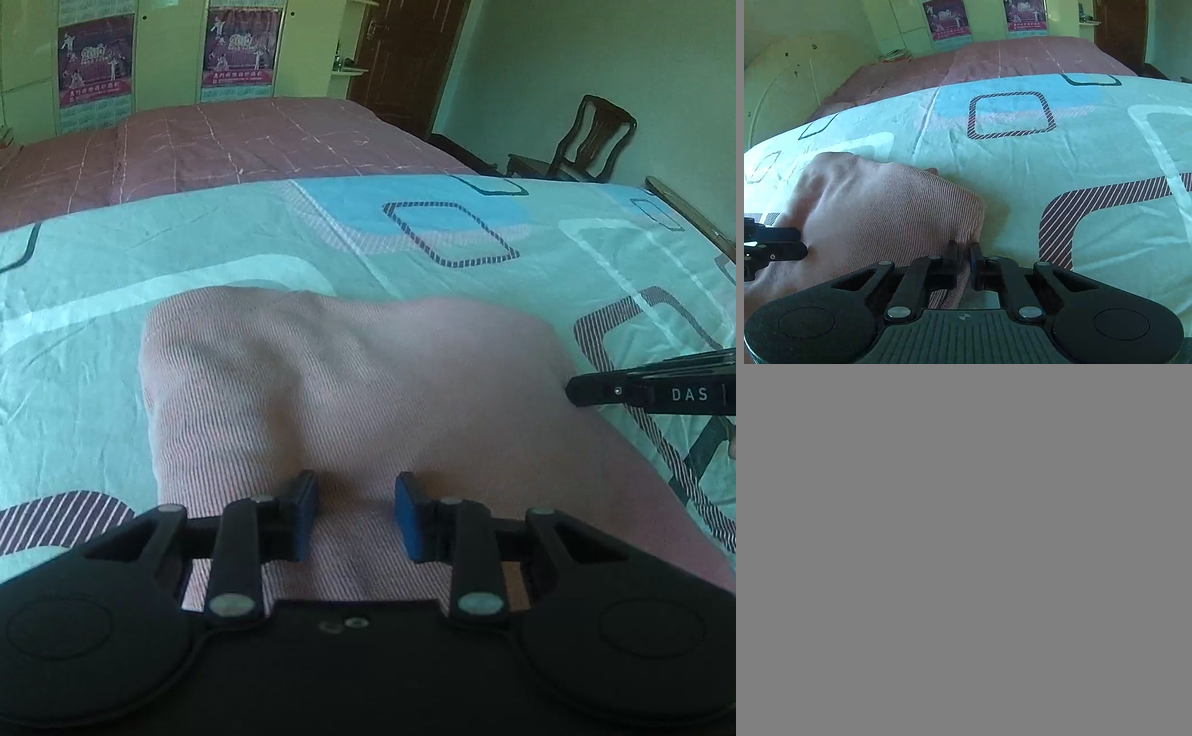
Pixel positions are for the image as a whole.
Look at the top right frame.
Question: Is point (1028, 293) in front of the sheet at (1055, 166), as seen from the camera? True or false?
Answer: True

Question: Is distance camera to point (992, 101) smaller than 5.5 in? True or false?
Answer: False

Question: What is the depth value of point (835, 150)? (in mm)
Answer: 313 mm

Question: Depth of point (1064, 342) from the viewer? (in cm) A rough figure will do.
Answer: 4 cm

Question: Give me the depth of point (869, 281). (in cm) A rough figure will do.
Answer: 7 cm

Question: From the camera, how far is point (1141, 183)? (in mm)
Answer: 165 mm

